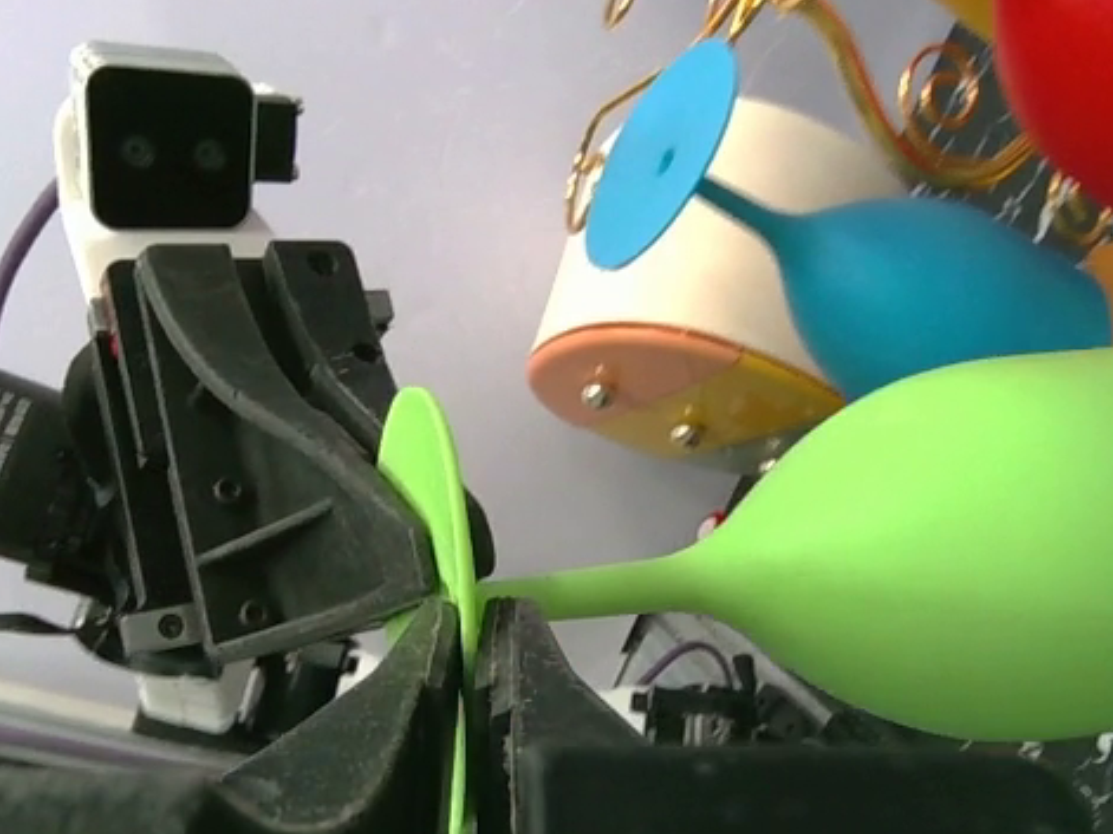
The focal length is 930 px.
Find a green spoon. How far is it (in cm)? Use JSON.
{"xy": [1026, 546], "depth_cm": 14.9}
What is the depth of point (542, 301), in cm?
77.3
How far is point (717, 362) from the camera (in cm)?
54.8
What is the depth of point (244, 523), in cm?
21.3
